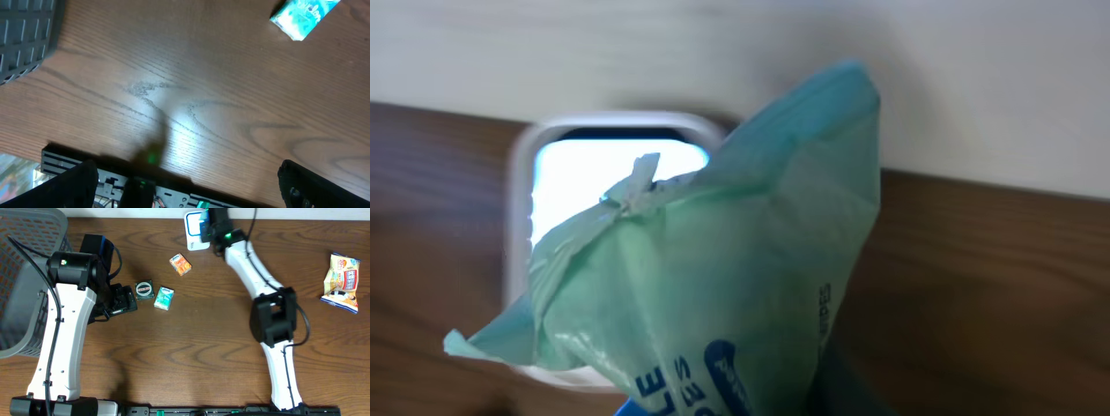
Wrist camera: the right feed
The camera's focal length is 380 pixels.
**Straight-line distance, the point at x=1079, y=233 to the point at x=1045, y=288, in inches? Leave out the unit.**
1.9

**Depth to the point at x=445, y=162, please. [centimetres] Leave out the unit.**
24.9

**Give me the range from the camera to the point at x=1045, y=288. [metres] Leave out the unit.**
0.220

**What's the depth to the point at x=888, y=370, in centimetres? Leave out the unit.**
19.9

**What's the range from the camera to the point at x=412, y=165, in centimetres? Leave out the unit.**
24.8

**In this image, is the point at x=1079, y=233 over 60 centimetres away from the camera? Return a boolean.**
False

